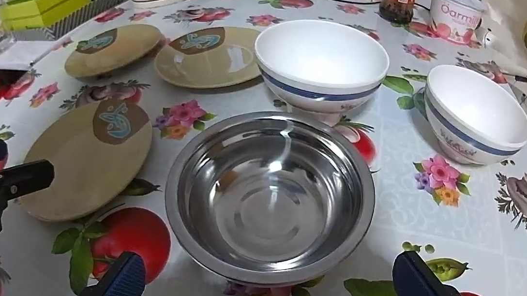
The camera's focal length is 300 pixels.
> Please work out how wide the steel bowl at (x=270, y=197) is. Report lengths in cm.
12.9 centimetres
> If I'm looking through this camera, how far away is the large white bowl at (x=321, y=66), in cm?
26.5 centimetres
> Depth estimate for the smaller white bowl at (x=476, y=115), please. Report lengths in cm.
24.6 centimetres
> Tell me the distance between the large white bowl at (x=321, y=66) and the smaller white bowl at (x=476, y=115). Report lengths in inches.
6.6 inches
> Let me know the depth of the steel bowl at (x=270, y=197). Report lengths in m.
0.218 metres
